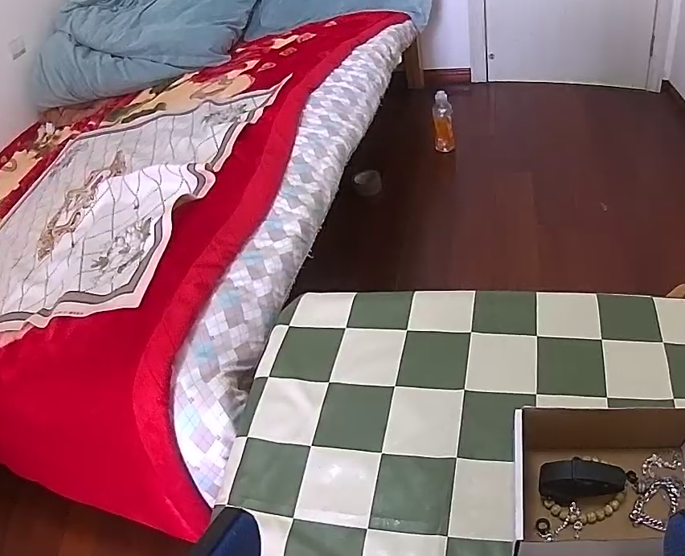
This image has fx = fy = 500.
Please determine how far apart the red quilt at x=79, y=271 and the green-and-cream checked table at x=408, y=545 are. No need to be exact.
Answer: 2 feet.
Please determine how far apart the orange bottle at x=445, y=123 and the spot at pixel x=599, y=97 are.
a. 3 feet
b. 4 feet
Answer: a
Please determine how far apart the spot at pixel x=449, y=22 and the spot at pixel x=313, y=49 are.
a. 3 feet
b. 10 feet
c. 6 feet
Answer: a
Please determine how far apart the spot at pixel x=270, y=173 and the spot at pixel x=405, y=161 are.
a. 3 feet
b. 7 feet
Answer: a
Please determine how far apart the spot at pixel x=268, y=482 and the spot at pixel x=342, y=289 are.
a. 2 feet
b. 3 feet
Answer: b
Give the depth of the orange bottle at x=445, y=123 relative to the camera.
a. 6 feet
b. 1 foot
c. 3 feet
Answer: a
